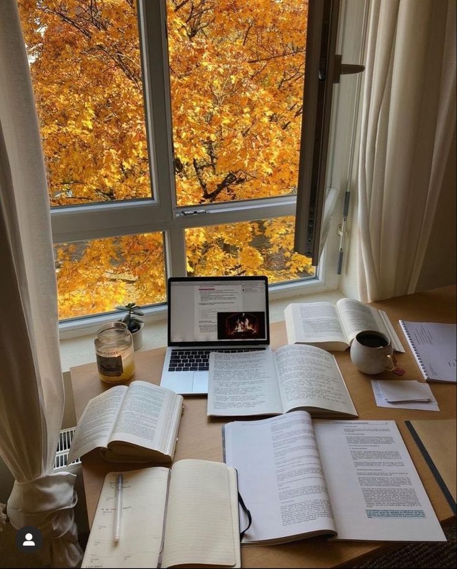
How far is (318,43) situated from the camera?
1.95 ft

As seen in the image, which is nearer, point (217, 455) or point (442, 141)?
point (217, 455)

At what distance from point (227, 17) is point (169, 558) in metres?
1.30

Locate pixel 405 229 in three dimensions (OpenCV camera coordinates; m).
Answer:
(0.48, -0.15, 1.22)

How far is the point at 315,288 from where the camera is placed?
171cm

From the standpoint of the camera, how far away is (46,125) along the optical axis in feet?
4.01

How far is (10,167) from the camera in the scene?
766 mm

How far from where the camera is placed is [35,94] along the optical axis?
1.18 meters

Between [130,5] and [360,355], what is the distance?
3.50 feet

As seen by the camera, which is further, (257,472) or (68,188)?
(68,188)

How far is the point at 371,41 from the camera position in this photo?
3.81 feet

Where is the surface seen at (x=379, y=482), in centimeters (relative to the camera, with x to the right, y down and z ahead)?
(26, 34, 77)

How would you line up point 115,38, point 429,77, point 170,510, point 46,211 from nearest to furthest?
point 170,510 → point 46,211 → point 429,77 → point 115,38

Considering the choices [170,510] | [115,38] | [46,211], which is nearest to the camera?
[170,510]

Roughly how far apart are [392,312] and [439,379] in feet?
1.73

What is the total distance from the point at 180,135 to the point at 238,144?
0.19 m

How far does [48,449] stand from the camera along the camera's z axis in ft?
2.93

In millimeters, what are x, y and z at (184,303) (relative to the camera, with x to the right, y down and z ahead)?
(-113, 48, 1161)

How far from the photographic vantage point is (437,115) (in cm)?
104

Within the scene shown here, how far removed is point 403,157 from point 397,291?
0.39 m

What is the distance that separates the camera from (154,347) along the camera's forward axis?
141cm

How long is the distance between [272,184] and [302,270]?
368 millimetres

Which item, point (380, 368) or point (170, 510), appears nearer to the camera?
point (170, 510)
